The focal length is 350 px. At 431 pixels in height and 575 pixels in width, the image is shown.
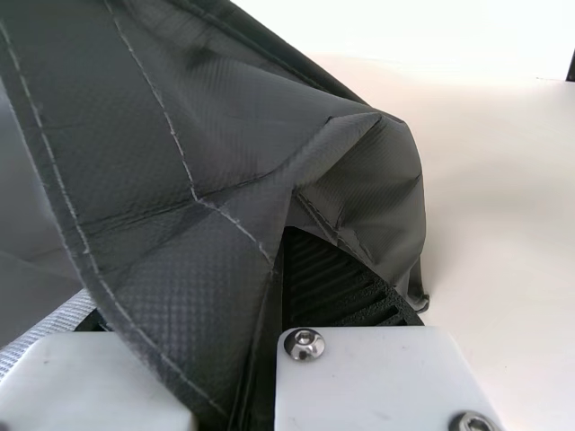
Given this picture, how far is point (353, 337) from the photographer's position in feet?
0.226

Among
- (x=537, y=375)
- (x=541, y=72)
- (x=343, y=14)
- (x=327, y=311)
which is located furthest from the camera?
(x=343, y=14)

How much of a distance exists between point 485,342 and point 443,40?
0.343 meters

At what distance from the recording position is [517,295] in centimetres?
32.4

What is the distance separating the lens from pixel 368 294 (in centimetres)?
8.6

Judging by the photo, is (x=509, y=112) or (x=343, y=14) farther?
(x=343, y=14)

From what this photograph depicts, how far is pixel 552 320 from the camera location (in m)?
0.306

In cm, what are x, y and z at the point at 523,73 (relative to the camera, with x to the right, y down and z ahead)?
(27.2, -16.4, 40.3)

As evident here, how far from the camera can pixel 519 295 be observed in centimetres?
32.4

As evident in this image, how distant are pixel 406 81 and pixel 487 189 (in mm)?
190

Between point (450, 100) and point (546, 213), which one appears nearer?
point (546, 213)

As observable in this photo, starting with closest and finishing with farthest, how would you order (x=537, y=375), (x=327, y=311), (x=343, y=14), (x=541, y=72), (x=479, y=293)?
1. (x=327, y=311)
2. (x=537, y=375)
3. (x=479, y=293)
4. (x=541, y=72)
5. (x=343, y=14)

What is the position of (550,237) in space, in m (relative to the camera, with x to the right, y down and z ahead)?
(0.249, 0.021, 0.332)

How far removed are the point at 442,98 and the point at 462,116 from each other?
0.038 m

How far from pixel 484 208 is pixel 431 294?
0.106 metres

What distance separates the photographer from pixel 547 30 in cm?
34.7

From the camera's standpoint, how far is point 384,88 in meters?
0.486

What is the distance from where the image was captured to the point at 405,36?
1.467 ft

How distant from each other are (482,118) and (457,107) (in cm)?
3.2

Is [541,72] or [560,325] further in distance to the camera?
[541,72]

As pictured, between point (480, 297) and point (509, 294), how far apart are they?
0.083 ft

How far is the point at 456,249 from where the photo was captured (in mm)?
364

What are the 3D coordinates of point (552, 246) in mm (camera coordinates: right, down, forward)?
(248, 30, 328)
